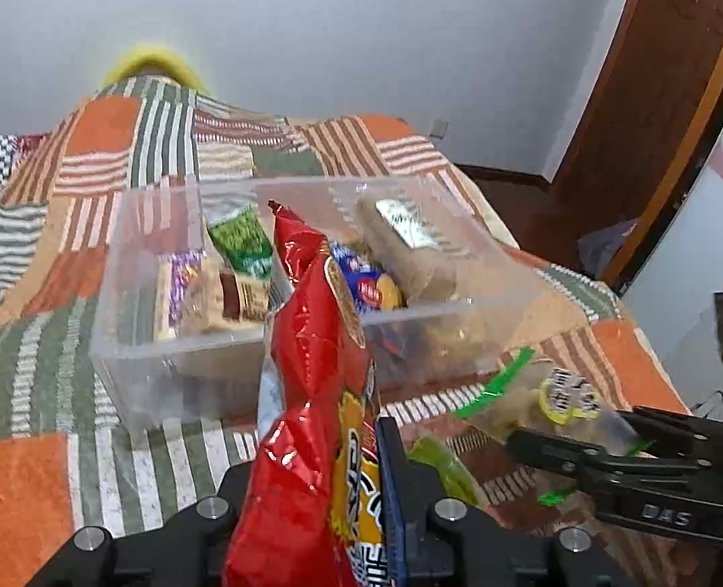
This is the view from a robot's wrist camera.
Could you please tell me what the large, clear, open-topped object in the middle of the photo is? A clear plastic storage box
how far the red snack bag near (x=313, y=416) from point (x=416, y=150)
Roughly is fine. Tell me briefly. roughly 691 millimeters
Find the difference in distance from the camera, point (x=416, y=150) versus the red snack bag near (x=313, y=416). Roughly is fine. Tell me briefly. Point (x=416, y=150) is 623 millimeters farther back.
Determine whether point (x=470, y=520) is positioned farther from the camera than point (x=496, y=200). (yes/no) no
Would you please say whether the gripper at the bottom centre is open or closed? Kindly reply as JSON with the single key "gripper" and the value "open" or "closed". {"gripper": "closed"}
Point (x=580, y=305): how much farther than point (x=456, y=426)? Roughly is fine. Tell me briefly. My estimate is 112 millimeters.
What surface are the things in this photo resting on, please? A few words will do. A bed with a patchwork cover
